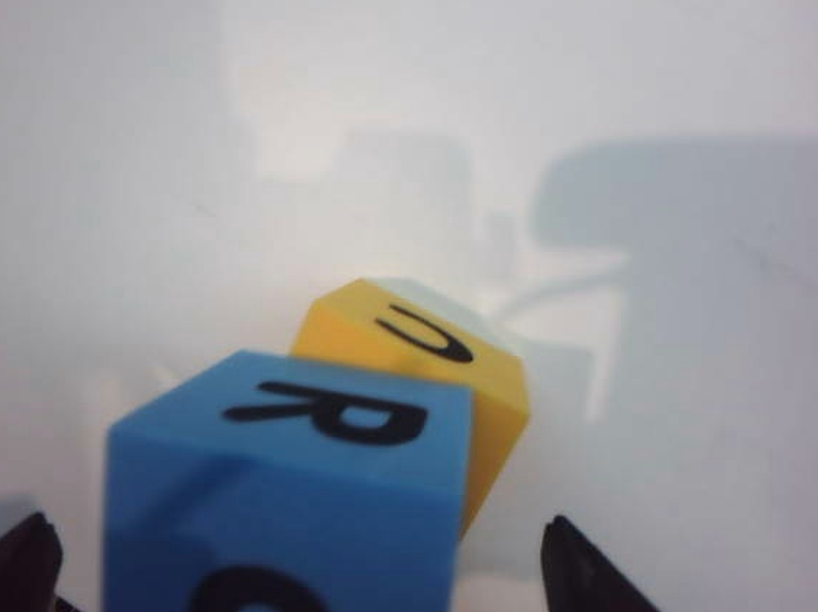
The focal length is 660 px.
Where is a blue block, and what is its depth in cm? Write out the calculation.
Pixel: (285, 492)
Edge pixels: (107, 492), (462, 492)
Span in pixels = 462 - 107 = 355 px
Real span ≈ 4.9 cm
Distance = focal length * real span / span in pixels = 660 * 4.9 / 355 = 9.1 cm
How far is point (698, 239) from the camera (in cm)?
16.4
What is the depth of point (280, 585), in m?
0.089
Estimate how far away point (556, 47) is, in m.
0.165
